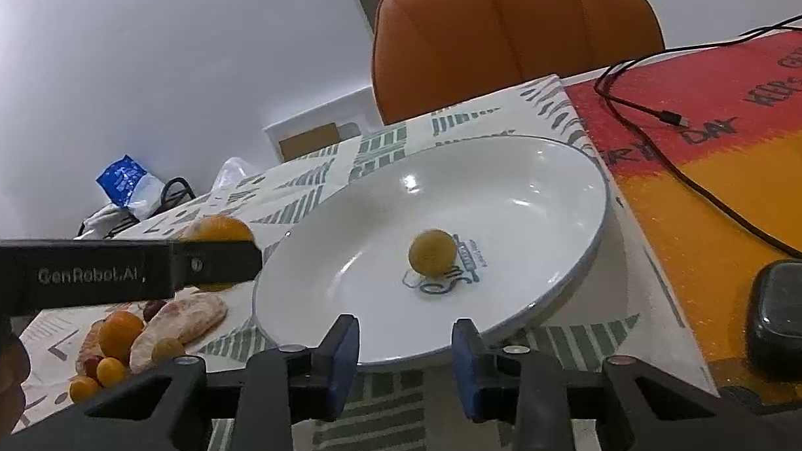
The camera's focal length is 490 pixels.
Prompt: If someone slid the small yellow-brown fruit located at x=430, y=255 over to the brown fruit located at x=121, y=326, would it travel up or down in the frame?
Response: down

Prompt: Compared to the white plate located at x=521, y=205, does the brown fruit located at x=121, y=326 lie to the left or the right in this wrist-camera image?
Response: left

Prompt: Going by the photo, to move the small yellow-brown fruit located at x=430, y=255 to where the brown fruit located at x=121, y=326 is, would you go right or left?
Response: left

Prompt: Hey, quick question: would the small yellow-brown fruit located at x=430, y=255 be too wide for the gripper if the fingers open to 5 cm? (yes/no)
Response: no

